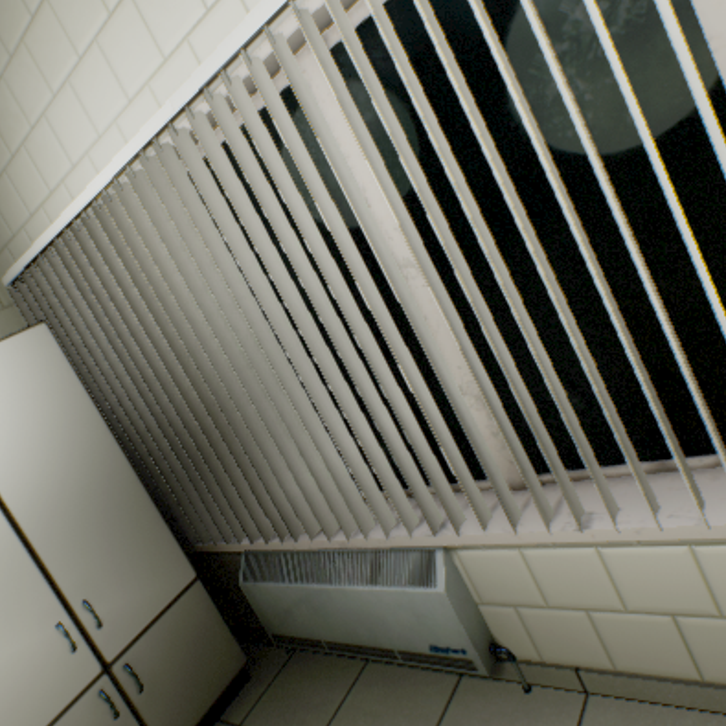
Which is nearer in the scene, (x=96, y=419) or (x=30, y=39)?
(x=30, y=39)

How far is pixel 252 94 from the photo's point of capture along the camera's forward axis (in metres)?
1.97

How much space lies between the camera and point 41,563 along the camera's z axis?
2330 millimetres

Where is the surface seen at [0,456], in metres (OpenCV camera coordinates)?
(-1.55, 0.40, 2.30)

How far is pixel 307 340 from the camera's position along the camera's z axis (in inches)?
78.1

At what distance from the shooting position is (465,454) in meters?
2.26

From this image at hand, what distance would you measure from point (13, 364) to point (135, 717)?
166 cm

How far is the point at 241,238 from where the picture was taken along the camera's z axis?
201cm

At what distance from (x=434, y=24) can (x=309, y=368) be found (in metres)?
1.13

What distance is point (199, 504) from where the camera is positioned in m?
2.85

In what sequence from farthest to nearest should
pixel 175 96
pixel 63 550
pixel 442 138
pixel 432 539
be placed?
pixel 63 550, pixel 432 539, pixel 175 96, pixel 442 138

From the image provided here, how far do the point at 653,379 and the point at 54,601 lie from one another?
7.85 ft

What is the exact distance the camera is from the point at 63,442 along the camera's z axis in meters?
2.52

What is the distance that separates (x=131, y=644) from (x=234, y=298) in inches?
67.2

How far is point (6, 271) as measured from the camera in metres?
2.99

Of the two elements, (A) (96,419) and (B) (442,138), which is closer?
(B) (442,138)

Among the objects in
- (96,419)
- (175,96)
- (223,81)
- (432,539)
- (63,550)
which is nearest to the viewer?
(223,81)

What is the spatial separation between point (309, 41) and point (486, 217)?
71cm

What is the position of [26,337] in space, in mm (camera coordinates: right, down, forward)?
(-1553, -118, 2501)

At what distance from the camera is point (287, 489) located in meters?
2.42

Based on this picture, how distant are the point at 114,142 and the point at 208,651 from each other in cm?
240

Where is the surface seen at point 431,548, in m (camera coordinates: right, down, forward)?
(0.23, 0.70, 2.27)
